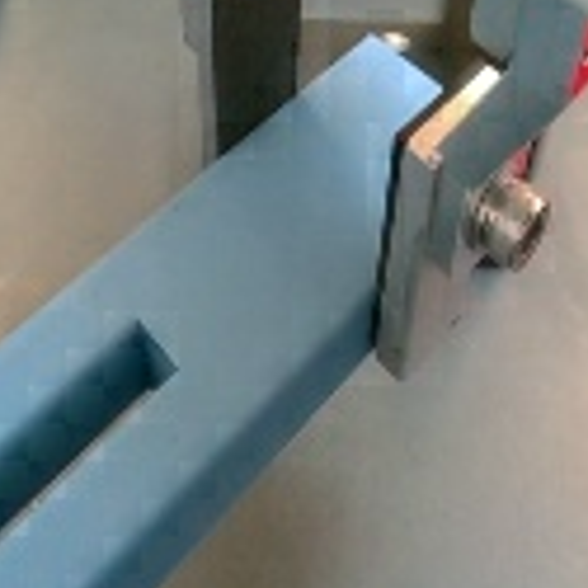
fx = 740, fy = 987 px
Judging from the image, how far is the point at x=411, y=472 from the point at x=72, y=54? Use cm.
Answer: 22.2cm
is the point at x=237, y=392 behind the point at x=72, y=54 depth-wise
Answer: no
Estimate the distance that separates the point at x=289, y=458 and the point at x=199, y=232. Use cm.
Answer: 11.7cm
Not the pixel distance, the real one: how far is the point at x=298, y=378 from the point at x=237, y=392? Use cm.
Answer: 1.1cm
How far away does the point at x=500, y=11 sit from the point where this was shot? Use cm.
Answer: 10.1cm
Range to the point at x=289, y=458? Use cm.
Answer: 24.0cm
